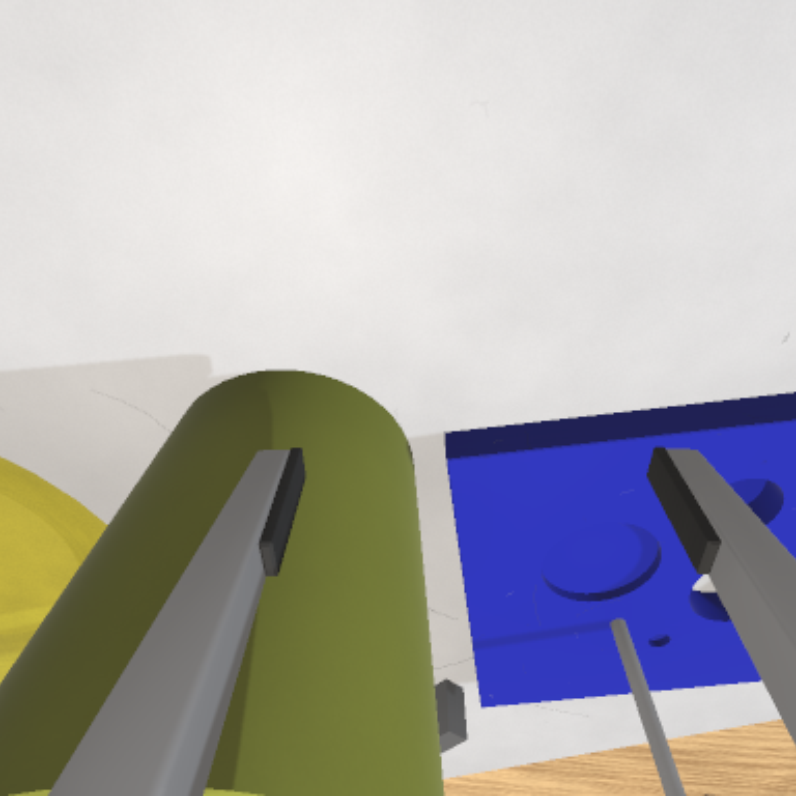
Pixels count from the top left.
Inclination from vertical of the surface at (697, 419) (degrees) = 1°
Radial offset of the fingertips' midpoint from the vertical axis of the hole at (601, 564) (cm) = 11.0 cm
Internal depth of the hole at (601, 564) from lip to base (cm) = 0.4 cm
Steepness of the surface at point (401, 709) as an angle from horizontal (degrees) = 87°
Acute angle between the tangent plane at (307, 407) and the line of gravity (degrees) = 3°
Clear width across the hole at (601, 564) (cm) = 4.4 cm
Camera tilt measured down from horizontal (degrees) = 56°
